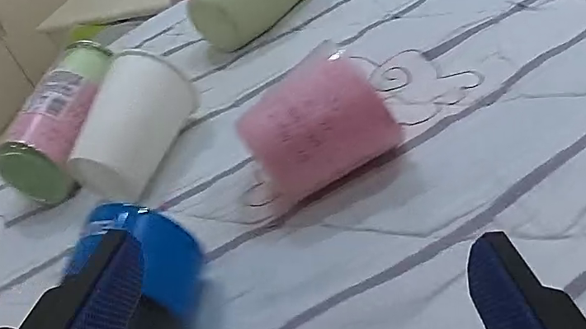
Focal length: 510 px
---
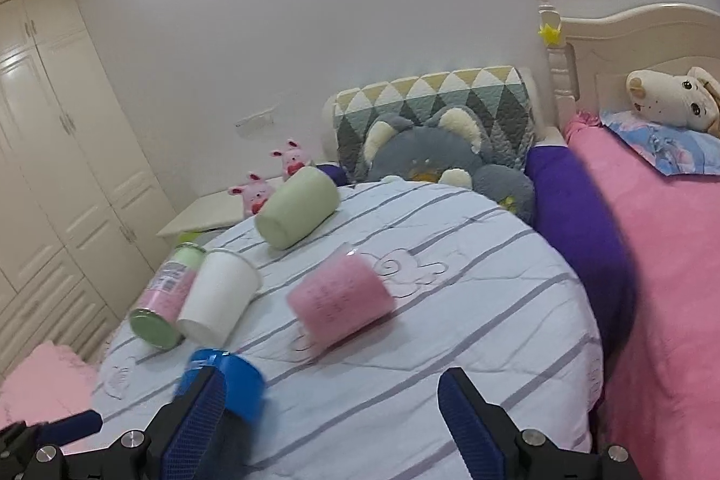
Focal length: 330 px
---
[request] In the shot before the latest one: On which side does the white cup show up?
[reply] left
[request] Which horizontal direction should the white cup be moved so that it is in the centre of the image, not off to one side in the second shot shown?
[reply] right
